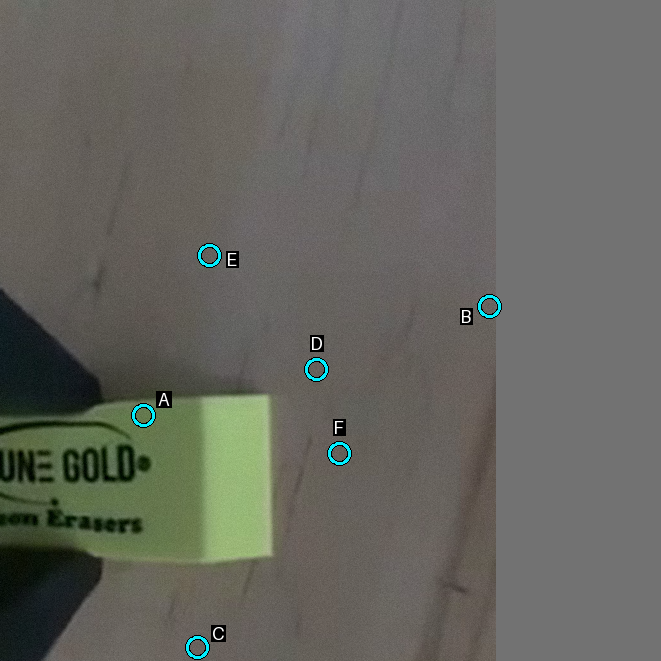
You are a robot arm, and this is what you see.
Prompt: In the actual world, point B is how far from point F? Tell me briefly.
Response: Somewhere around 2.3 centimeters.

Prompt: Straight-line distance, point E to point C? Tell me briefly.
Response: approx 4.7 centimeters

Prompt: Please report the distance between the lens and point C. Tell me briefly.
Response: Estimated at 9.6 centimeters.

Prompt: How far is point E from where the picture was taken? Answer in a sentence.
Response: It's 9.9 centimeters away.

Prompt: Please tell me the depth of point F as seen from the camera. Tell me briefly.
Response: About 9.3 centimeters.

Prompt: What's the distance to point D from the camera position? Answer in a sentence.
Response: The camera is 9.5 centimeters from point D.

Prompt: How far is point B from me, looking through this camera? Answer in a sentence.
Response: Point B sits about 9.1 centimeters away.

